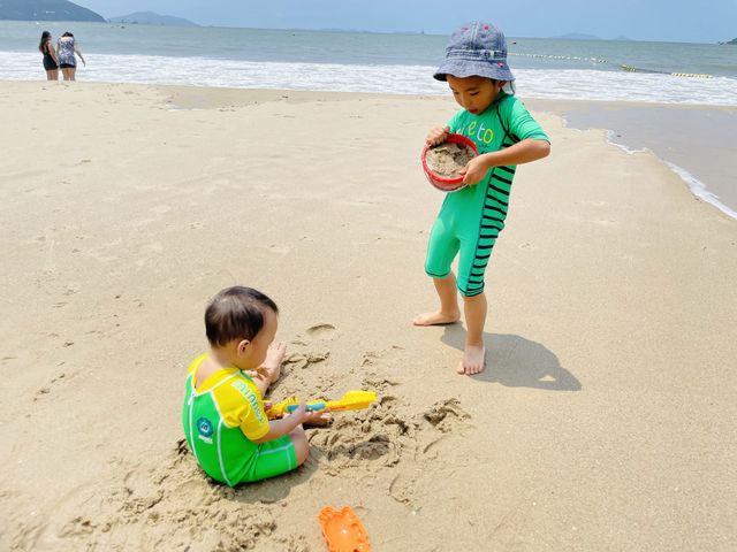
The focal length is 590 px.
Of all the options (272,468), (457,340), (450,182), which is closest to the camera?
(272,468)

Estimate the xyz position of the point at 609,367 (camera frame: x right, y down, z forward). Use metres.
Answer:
(1.06, 0.40, 2.58)

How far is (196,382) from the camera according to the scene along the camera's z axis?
6.16 feet

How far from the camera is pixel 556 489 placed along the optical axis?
6.19 feet

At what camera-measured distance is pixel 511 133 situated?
2.32 m

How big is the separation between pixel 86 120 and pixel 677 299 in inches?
270

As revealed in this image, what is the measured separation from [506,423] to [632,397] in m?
0.58

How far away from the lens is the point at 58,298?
308cm

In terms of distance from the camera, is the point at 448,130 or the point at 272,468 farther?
the point at 448,130

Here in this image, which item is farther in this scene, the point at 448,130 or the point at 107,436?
the point at 448,130

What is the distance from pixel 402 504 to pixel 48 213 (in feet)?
11.6

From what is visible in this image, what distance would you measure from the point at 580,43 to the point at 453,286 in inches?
2736

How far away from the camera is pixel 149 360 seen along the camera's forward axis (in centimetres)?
258

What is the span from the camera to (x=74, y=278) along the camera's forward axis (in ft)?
10.8

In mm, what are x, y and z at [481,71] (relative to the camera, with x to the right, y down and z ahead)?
(422, -760, 2189)

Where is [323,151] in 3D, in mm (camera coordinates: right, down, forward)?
(-481, -1321, 6230)

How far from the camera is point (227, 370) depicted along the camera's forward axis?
1824mm

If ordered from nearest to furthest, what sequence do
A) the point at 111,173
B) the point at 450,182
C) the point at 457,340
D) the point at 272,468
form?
the point at 272,468 → the point at 450,182 → the point at 457,340 → the point at 111,173

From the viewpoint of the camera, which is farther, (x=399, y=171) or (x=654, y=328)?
(x=399, y=171)

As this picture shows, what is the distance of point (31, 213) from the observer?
417 cm

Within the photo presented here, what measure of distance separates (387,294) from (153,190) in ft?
8.25

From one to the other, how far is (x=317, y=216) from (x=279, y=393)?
2.16 m

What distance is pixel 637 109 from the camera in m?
10.9
